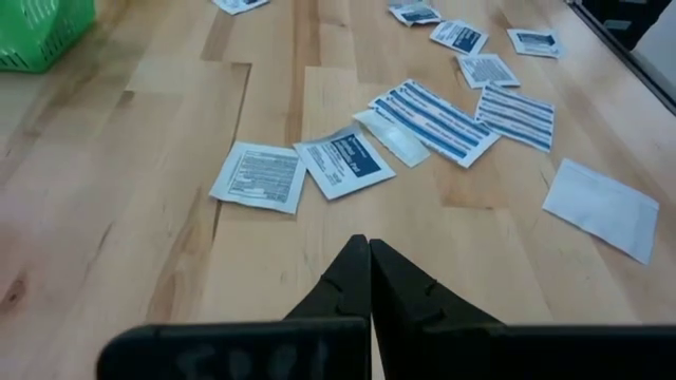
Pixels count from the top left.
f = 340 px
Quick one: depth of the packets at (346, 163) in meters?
About 0.224 m.
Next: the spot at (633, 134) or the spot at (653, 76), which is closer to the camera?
Closer: the spot at (633, 134)
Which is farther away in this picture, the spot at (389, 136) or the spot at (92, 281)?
The spot at (389, 136), I'd say.
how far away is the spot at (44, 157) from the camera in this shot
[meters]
About 0.205 m from the camera.
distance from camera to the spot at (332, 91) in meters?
0.270 m.
